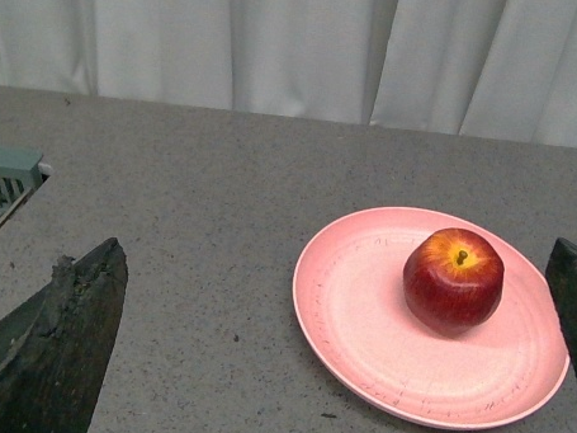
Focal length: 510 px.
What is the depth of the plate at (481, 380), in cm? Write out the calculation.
True size ≈ 22.2 cm
Edges: (302, 253), (560, 383)
Apparent size = sqrt((560 - 302)^2 + (383 - 253)^2) = 289 px
Depth = focal length * true size / apparent size = 510 * 22.2 / 289 = 39.2 cm
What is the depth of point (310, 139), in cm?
68.8
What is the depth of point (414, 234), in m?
0.511
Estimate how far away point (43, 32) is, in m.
0.712
